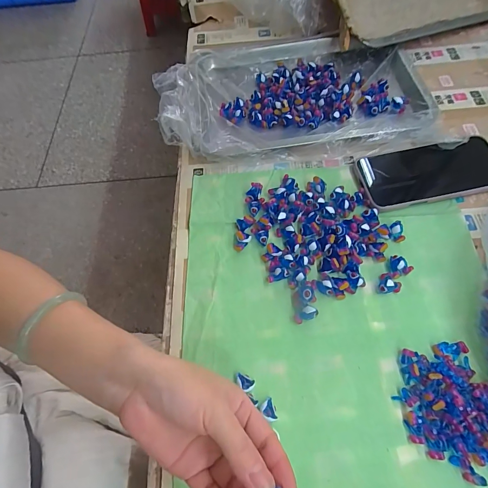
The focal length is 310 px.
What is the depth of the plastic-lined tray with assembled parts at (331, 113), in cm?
41.9
